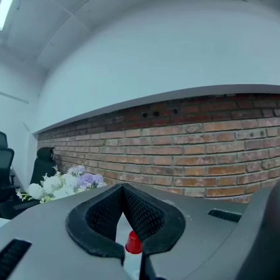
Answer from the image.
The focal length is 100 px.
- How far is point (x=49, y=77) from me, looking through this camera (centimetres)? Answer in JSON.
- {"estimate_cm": 133.5}
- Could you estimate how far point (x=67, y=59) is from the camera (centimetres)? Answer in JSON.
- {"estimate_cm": 111.0}
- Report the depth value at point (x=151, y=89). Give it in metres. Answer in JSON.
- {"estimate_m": 0.499}
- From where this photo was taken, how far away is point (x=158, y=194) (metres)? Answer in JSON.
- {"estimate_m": 0.091}
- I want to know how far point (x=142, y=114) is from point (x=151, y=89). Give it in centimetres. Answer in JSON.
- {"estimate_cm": 19.0}
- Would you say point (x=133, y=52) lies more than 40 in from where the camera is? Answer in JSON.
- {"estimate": false}
